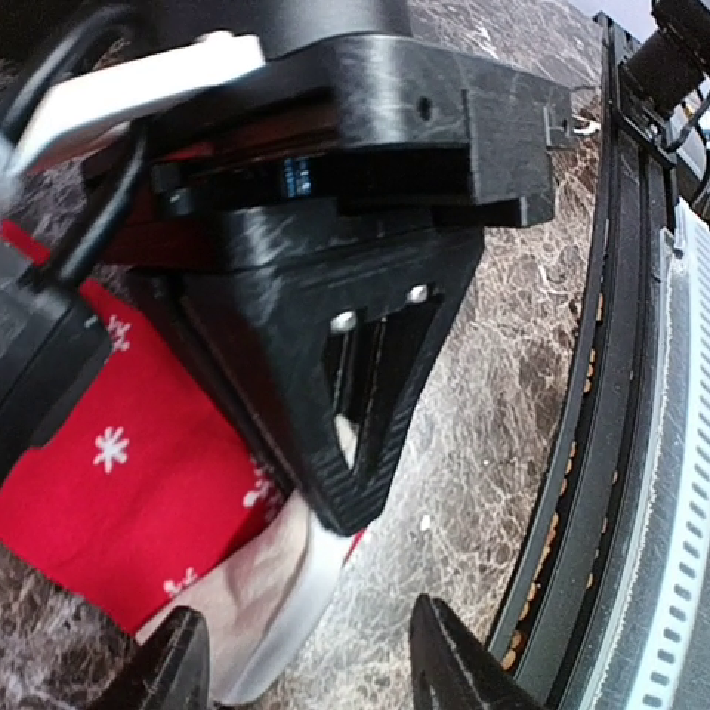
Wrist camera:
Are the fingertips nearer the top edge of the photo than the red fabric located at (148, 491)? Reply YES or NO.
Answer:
NO
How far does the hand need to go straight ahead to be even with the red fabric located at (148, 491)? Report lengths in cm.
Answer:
4.0
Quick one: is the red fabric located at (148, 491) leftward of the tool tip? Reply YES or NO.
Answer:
YES
